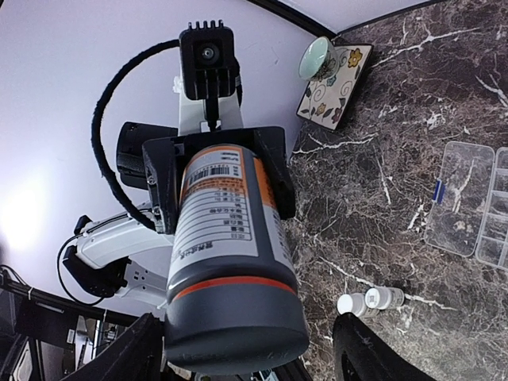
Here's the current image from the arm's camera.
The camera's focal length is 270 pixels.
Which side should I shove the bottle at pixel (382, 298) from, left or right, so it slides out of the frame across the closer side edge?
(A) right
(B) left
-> B
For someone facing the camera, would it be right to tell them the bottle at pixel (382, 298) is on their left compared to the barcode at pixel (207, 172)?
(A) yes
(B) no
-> A
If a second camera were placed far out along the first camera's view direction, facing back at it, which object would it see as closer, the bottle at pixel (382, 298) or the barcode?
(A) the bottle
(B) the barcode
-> A
